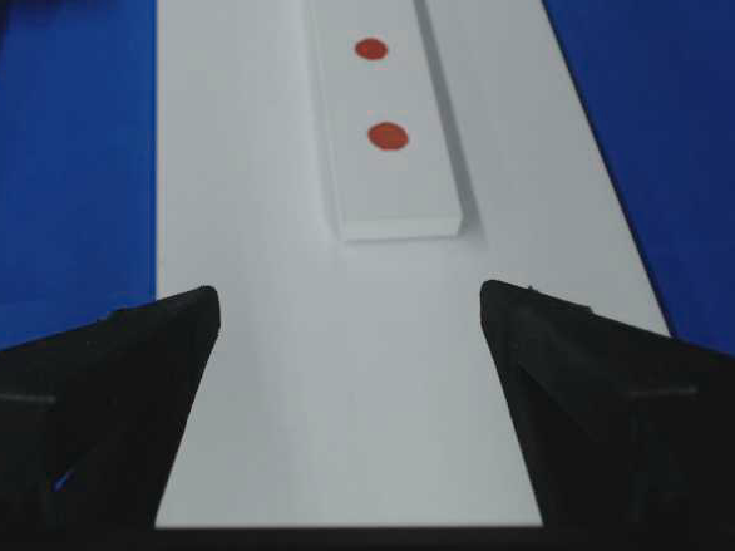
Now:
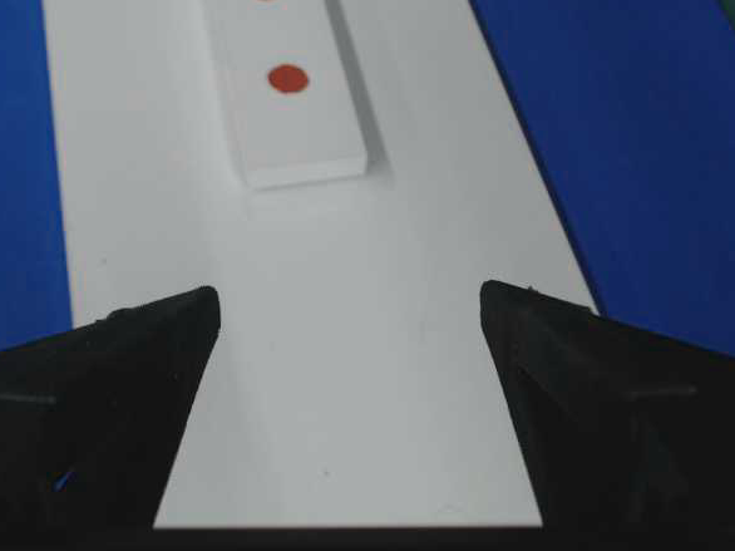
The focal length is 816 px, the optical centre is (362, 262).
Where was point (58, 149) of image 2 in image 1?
[159, 189]
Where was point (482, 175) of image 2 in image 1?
[576, 244]
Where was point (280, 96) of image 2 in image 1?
[379, 152]
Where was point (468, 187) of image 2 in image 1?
[561, 255]
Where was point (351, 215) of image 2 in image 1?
[442, 274]
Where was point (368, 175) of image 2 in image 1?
[460, 236]
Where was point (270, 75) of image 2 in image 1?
[370, 132]
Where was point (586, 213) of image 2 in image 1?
[682, 292]
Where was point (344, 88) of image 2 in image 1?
[442, 149]
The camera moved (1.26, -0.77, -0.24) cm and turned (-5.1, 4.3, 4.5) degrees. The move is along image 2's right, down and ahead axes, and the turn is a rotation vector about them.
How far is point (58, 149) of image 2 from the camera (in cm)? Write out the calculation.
Same point in image 1: (159, 189)
Lens distortion: small
With the camera's turn undone = (159, 189) rotated by (5.1, -4.3, -4.5) degrees = (82, 132)
Parallax in x = 82 - 58 = 24 px
Pixels from centre = 82 - 362 = -280 px
Depth = (focal length * move right - pixels from centre * move ahead) / parallax = (816 * 1.26 - (-280) * (-0.24)) / 24 = (1028.16 - 67.2) / 24 = 960.96 / 24 = 40.0 cm
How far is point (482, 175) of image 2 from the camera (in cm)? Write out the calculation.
Same point in image 1: (576, 244)
Lens distortion: small
With the camera's turn undone = (576, 244) rotated by (5.1, -4.3, -4.5) degrees = (508, 158)
Parallax in x = 508 - 482 = 26 px
Pixels from centre = 508 - 362 = 146 px
Depth = (focal length * move right - pixels from centre * move ahead) / parallax = (816 * 1.26 - 146 * (-0.24)) / 26 = (1028.16 - (-35.04)) / 26 = 1063.2 / 26 = 40.9 cm
